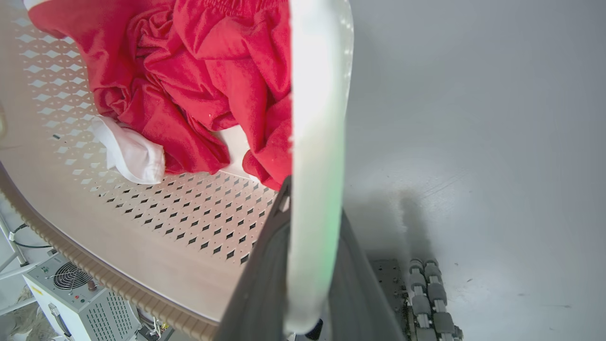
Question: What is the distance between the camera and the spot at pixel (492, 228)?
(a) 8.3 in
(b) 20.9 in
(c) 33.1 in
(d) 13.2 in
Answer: d

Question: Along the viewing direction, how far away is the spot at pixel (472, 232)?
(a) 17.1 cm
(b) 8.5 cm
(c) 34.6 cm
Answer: c

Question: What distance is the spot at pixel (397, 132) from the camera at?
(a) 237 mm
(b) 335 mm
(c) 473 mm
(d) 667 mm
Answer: b

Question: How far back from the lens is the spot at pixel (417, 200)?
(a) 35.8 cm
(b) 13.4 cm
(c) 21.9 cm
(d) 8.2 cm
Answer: a

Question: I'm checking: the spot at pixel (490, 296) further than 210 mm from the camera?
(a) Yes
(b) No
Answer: a

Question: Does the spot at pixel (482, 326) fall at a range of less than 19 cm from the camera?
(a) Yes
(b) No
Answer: b

